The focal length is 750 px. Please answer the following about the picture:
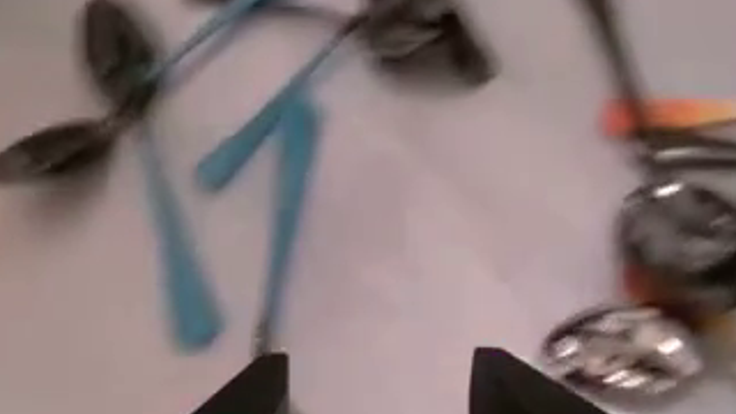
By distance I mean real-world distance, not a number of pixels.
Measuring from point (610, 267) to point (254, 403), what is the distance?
230mm

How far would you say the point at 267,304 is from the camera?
31.2 cm

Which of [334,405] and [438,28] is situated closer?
[334,405]

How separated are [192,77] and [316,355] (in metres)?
0.173

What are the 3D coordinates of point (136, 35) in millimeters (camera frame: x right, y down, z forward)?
(-120, -88, 384)

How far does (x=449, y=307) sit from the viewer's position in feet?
0.969

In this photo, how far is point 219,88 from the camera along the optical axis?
1.250ft

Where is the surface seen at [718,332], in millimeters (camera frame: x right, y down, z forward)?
(121, 44, 269)

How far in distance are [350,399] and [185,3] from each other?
0.250 m

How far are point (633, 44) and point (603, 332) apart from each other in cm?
13.3

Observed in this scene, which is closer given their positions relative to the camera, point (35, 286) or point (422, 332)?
point (422, 332)

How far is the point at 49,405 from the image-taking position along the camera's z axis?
310mm

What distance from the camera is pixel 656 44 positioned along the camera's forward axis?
0.337 metres

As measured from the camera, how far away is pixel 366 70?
1.198ft

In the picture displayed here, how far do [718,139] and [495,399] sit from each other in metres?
0.249

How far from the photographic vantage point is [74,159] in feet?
1.175

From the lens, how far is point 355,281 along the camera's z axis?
0.309 meters

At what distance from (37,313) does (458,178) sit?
0.663 feet

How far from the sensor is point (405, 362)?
28.7cm

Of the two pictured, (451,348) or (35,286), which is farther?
(35,286)

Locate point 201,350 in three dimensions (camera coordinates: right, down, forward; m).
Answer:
(-0.071, 0.061, 0.308)
